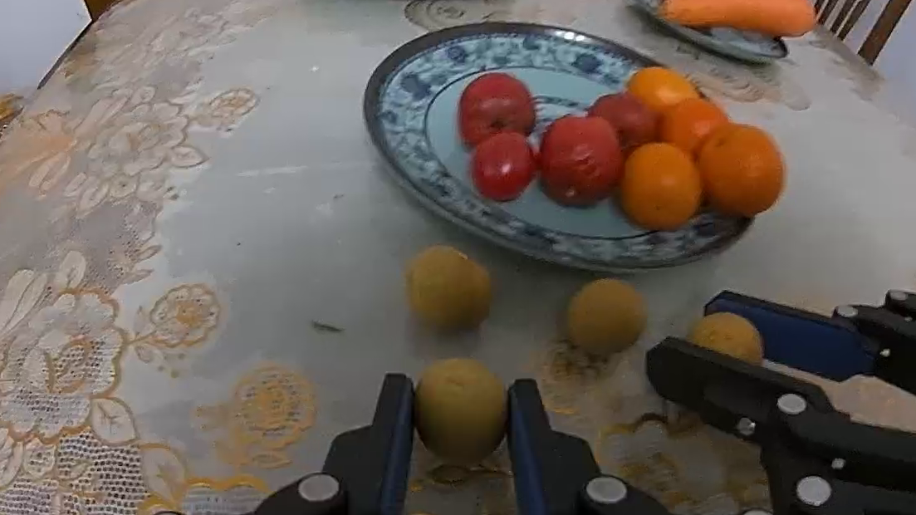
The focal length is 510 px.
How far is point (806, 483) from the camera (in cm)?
7.3
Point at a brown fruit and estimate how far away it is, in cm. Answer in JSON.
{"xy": [460, 419], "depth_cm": 10.6}
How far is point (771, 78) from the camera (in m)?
0.320
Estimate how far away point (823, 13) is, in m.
0.855
